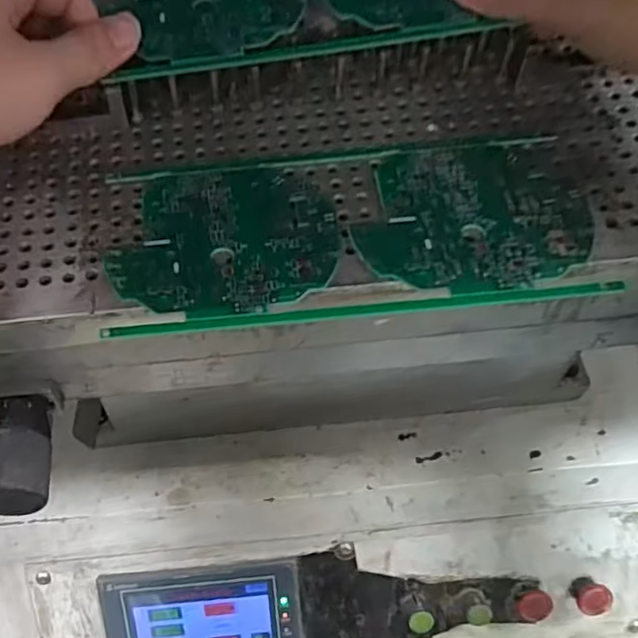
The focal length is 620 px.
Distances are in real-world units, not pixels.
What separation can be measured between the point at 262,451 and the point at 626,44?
28.3cm

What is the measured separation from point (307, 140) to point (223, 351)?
0.109m

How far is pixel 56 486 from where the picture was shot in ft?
1.285

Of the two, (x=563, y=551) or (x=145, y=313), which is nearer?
(x=145, y=313)

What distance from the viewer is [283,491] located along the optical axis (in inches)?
15.90

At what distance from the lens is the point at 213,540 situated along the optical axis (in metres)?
0.396

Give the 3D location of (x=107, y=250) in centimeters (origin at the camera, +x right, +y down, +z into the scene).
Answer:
(-9.3, -2.8, 27.2)

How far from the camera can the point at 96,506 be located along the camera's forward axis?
390mm

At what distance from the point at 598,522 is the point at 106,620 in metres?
0.346

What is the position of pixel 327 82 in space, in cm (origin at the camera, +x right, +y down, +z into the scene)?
(0.1, -11.4, 34.9)

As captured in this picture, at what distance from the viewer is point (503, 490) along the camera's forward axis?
16.72 inches

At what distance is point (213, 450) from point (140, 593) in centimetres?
11.1

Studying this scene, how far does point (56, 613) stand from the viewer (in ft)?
1.269

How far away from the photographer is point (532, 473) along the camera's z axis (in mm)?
426

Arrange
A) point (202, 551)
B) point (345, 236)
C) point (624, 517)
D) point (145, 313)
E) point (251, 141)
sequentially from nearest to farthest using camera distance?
point (145, 313), point (345, 236), point (251, 141), point (202, 551), point (624, 517)

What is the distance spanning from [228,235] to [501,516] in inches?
10.96

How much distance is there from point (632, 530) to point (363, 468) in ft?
0.626

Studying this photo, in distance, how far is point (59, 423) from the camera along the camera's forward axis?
16.18 inches

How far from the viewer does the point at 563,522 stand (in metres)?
0.433

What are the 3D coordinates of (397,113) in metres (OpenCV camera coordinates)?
(0.035, -0.095, 0.335)

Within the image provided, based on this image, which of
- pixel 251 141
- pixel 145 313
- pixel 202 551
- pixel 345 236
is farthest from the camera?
pixel 202 551

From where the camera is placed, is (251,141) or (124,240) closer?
(124,240)

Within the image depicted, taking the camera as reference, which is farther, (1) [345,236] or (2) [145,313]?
(1) [345,236]
